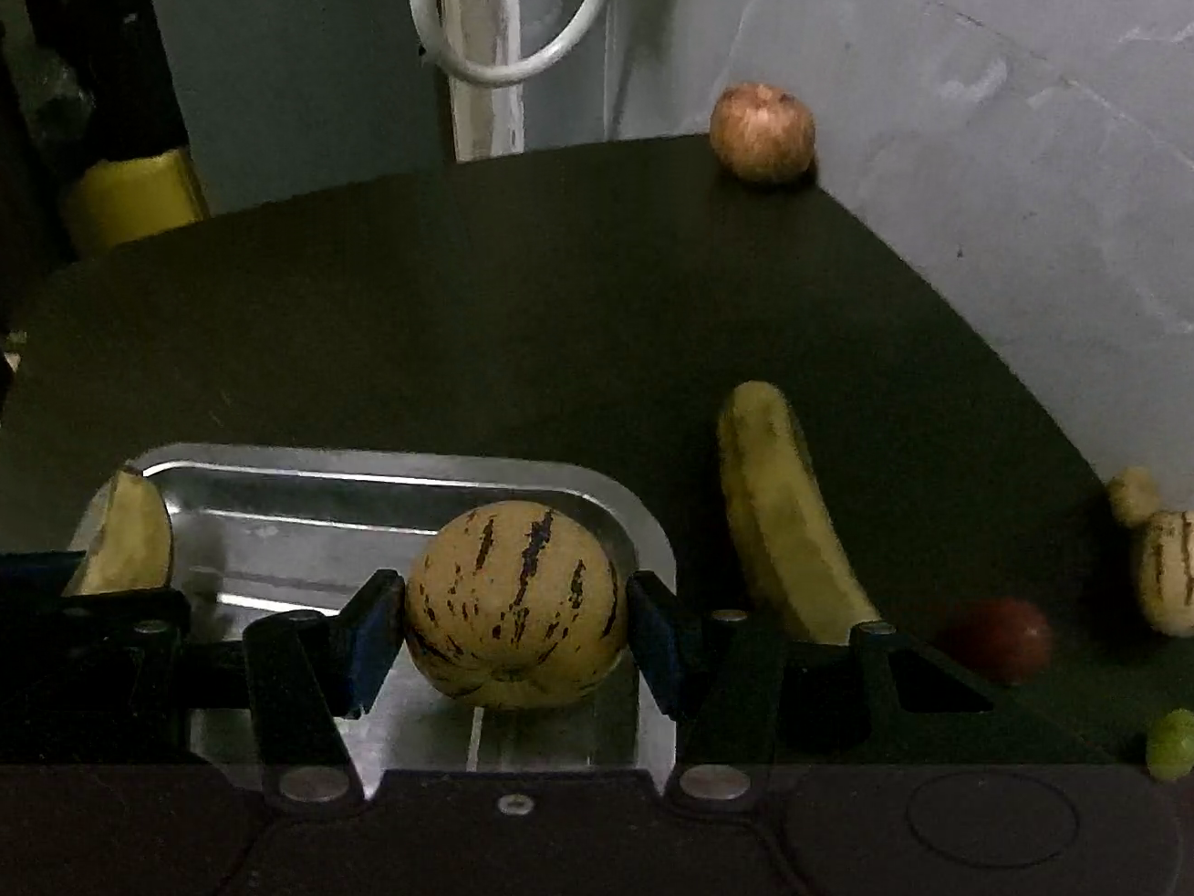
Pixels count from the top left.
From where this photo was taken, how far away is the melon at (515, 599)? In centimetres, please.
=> 12.5 centimetres
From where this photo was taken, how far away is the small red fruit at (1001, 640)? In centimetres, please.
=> 16.1 centimetres
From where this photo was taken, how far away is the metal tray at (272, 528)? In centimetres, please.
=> 22.6 centimetres
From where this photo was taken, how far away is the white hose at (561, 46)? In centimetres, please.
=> 51.4 centimetres
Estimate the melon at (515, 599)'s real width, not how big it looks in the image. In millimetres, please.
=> 44 millimetres
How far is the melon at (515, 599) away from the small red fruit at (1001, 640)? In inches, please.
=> 6.1 inches
